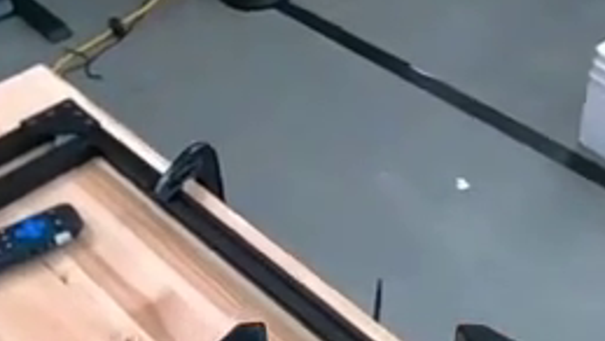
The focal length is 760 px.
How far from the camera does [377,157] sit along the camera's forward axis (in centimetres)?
206.6

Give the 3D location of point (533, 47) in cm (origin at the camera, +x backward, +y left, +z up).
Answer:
(-246.4, -73.9, 38.9)

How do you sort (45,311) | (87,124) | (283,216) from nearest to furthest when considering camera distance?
(45,311)
(87,124)
(283,216)

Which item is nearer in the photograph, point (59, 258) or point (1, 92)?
point (59, 258)

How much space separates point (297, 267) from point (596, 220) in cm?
144.0

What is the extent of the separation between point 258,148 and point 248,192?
181 mm

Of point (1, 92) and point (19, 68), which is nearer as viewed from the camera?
point (1, 92)

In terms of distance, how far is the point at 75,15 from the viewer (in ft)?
8.595

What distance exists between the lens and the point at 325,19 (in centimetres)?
259.4

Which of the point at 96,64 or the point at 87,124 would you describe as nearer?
the point at 87,124

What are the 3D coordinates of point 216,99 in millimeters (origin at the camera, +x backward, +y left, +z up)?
(-2268, 255, 207)

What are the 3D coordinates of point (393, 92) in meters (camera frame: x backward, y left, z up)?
(-2.285, -0.271, 0.229)

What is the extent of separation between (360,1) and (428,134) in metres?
0.742

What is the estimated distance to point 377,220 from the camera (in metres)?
1.891

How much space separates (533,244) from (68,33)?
161.0 cm

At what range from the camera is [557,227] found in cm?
186.8

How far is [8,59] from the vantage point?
2.406 m

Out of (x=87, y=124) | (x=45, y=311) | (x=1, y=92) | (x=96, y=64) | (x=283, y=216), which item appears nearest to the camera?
(x=45, y=311)

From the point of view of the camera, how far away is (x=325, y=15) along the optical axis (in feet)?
8.592

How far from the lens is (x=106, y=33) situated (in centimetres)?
252.6

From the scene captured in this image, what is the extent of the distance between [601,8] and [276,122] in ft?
4.143

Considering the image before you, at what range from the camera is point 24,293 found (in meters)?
0.640

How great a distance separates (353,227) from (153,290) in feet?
4.122
